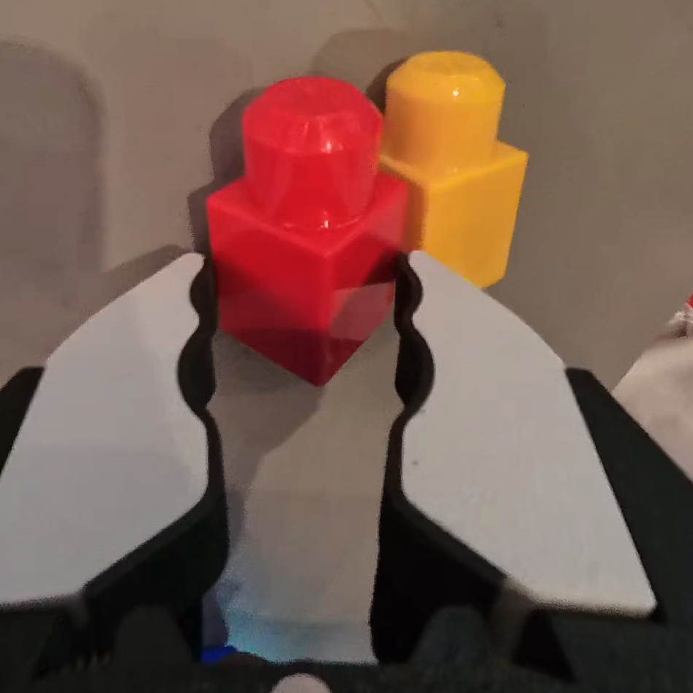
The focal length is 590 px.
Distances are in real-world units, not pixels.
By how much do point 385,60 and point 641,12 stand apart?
9.9 cm

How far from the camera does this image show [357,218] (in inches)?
4.53

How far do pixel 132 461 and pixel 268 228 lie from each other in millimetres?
53

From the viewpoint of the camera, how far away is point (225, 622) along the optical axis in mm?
265

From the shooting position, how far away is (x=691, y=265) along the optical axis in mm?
328

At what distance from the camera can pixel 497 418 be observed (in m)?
0.086

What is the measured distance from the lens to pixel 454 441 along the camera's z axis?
0.082 metres

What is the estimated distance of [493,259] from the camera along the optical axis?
159 millimetres

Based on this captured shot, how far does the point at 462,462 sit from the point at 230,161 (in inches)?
3.49

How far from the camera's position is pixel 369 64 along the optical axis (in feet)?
0.451

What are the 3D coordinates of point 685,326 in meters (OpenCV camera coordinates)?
(0.262, -0.018, 0.478)

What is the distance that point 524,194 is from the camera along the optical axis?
0.204 metres

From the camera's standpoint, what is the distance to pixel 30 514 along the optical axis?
0.226 feet

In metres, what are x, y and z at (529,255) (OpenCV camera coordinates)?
(0.069, -0.036, 0.229)

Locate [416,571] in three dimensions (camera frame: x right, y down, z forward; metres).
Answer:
(0.008, 0.027, 0.074)
